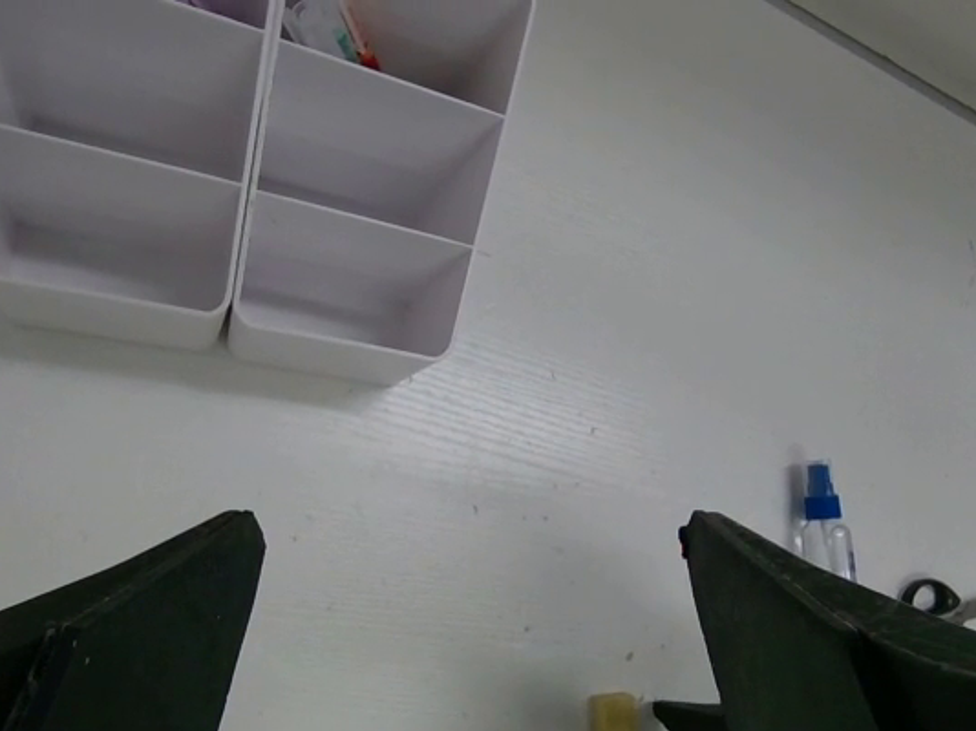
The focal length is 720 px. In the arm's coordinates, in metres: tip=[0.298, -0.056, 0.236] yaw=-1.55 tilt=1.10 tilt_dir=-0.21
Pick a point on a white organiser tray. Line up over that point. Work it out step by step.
White organiser tray: pixel (169, 169)
Going straight down, the gripper lands at: (304, 549)
Gap right in the picture ≈ -0.068 m
Gap up in the picture ≈ 0.137 m
Picture right, in the arm's axes = (cos(yaw), sin(yaw)) = (cos(-1.55), sin(-1.55)) = (0.021, -1.000)
Picture up, in the arm's axes = (-sin(yaw), cos(yaw)) = (1.000, 0.021)
Move = gap right · picture right + gap up · picture up = -0.068 · (0.021, -1.000) + 0.137 · (1.000, 0.021) = (0.136, 0.071) m
Target = tip + move = (0.298, -0.056) + (0.136, 0.071) = (0.434, 0.015) m
Length of the move = √(0.136² + 0.071²) = 0.153 m
Lined up before the move (within 0.02 m)? 0.153 ≥ 0.02, so no
